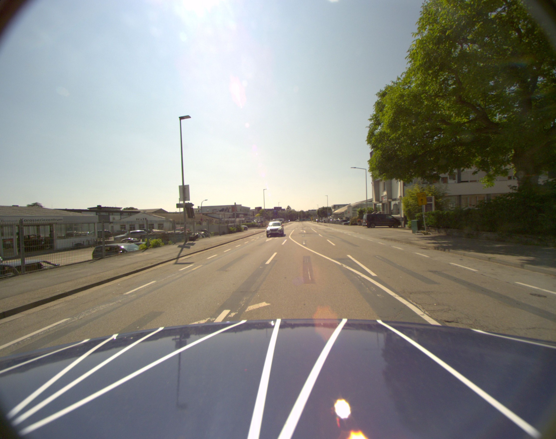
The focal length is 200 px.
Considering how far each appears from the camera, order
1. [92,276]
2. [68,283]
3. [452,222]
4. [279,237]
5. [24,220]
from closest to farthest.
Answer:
[68,283]
[92,276]
[452,222]
[279,237]
[24,220]

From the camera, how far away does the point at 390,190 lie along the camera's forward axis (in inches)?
1179

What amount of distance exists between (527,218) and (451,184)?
2236 cm

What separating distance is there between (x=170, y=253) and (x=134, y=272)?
3755 millimetres

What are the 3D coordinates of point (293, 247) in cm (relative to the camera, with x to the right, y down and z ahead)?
(86, 152, 1143)

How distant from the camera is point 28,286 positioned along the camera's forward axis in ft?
17.6

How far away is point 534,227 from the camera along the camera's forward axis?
7.85 meters

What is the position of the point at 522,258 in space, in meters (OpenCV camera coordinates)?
(8.51, 1.28, 6.84)

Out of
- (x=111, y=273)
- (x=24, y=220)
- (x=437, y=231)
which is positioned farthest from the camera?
(x=24, y=220)

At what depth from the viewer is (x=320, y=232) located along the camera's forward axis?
22969 millimetres

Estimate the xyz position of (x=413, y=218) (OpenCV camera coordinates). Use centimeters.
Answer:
(1718, -40, 2497)

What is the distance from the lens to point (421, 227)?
48.2ft

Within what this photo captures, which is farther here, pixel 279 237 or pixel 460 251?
pixel 279 237

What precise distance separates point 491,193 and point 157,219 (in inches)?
2679

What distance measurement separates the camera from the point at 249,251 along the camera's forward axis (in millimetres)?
10919

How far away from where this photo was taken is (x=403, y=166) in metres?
11.0

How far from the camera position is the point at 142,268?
7.57 meters

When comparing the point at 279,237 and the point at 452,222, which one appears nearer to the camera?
the point at 452,222

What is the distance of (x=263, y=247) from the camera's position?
469 inches

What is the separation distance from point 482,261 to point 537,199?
404 cm

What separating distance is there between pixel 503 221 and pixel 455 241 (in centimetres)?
219

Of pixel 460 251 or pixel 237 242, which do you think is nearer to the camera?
pixel 460 251

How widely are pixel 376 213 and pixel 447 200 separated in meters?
15.2
